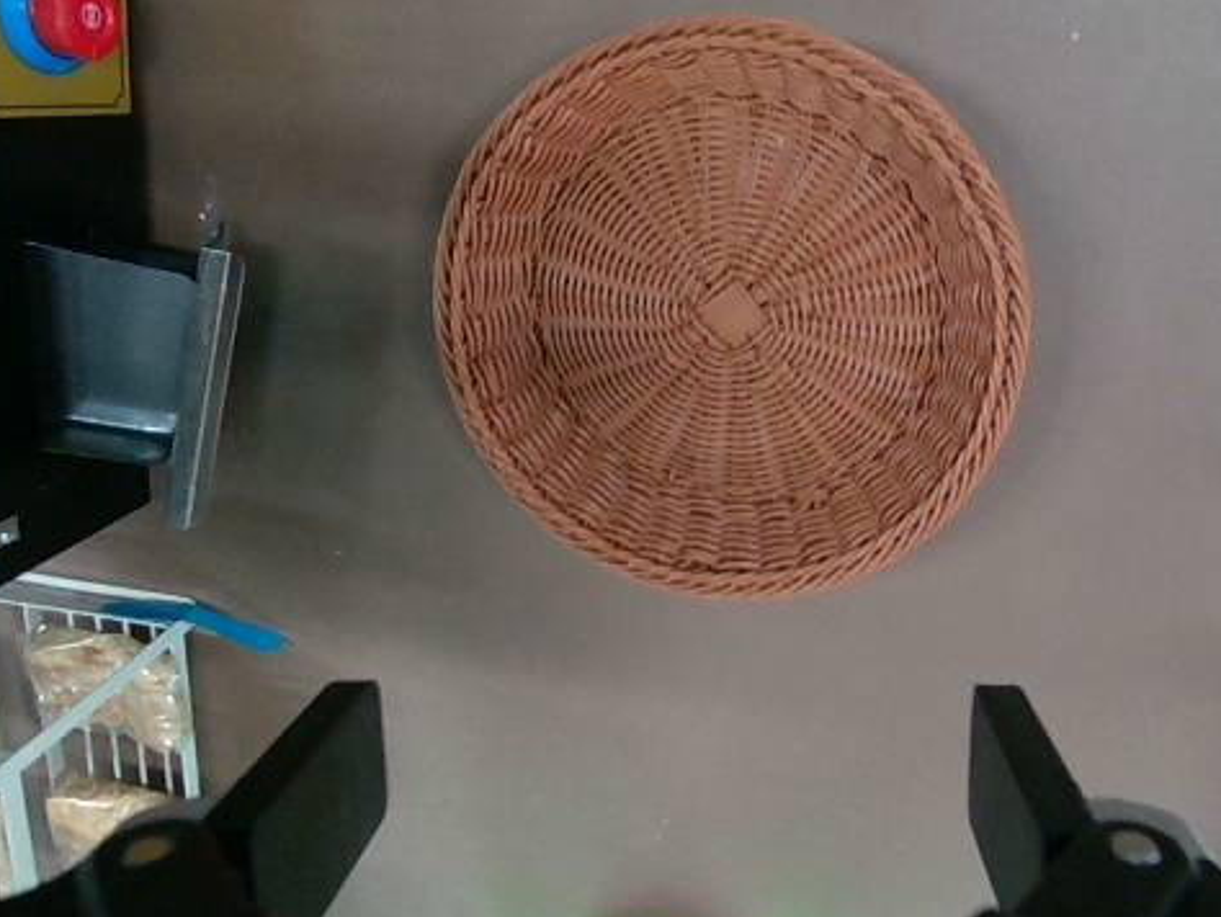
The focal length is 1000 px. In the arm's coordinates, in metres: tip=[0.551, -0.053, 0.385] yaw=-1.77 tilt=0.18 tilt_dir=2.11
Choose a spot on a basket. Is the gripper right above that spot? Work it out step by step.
Basket: pixel (732, 269)
Spot straight below the gripper: (827, 278)
Gap right in the picture ≈ -0.049 m
Gap up in the picture ≈ 0.004 m
Picture right, in the arm's axes = (cos(yaw), sin(yaw)) = (cos(-1.77), sin(-1.77)) = (-0.198, -0.980)
Picture up, in the arm's axes = (-sin(yaw), cos(yaw)) = (0.980, -0.198)
Move = gap right × picture right + gap up × picture up = -0.049 × (-0.198, -0.980) + 0.004 × (0.980, -0.198) = (0.014, 0.047) m
Goal = tip + move = (0.551, -0.053) + (0.014, 0.047) = (0.565, -0.006) m
Length of the move = √(0.014² + 0.047²) = 0.049 m
Lined up (within 0.02 m)? 0.049 ≥ 0.02, so no
